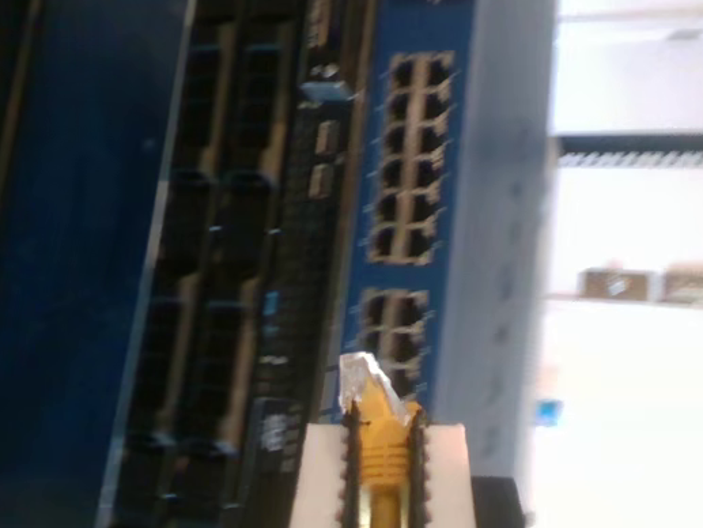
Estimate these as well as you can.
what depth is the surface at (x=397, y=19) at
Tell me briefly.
Around 0.354 meters.
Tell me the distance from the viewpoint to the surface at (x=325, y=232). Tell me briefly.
Depth: 0.339 meters.
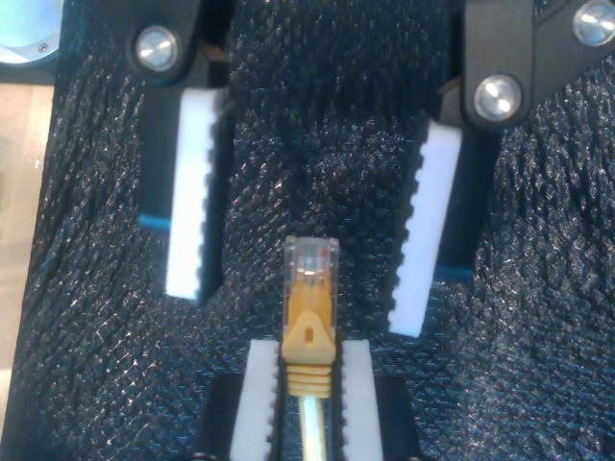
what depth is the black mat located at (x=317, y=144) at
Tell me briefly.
Around 0.382 meters.
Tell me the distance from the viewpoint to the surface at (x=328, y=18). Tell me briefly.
Depth: 0.394 meters.
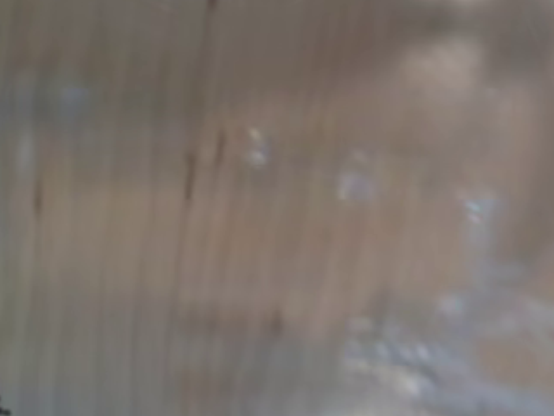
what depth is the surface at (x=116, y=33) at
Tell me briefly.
Around 0.192 meters.
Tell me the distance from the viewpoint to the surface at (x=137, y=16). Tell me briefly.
Depth: 0.191 meters.
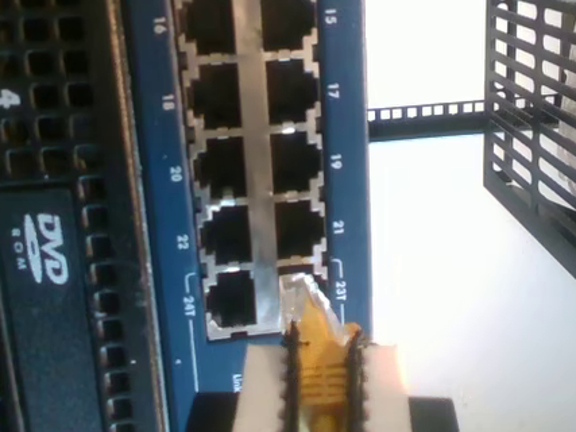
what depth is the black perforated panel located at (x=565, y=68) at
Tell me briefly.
Around 0.438 meters.
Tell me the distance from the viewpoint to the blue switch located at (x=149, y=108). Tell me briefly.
Depth: 0.153 meters.
